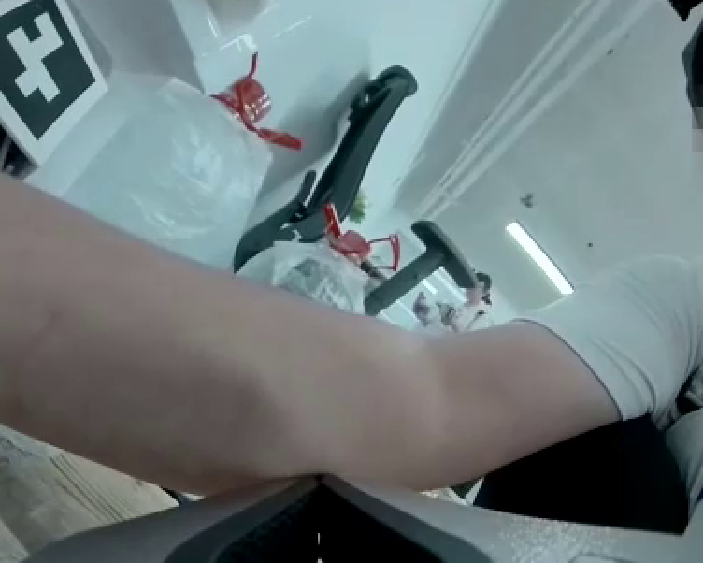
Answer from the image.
Input: Which has the larger depth value, pixel [425, 202] or pixel [453, 128]? Tell me briefly.
Output: I think pixel [425, 202].
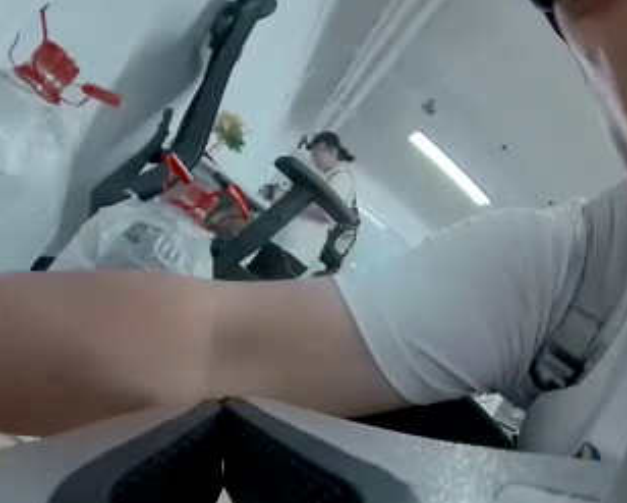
Input: Which has the larger depth value, pixel [226, 139] or pixel [11, 119]? Tell me briefly.
Output: I think pixel [226, 139].
